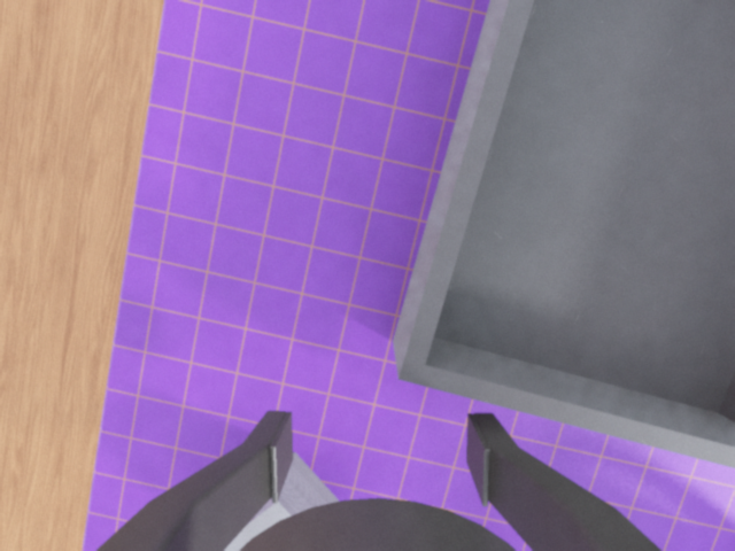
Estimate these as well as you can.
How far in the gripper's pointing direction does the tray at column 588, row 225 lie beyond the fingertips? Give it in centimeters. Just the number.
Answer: 3.0
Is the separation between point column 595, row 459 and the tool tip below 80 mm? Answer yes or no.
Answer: No.
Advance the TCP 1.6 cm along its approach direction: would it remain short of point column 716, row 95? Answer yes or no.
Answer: Yes.
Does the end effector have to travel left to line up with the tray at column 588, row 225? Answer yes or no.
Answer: No.
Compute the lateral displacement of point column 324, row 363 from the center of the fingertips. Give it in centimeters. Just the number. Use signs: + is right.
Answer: -2.7
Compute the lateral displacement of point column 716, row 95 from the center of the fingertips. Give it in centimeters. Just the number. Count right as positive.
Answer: 14.4
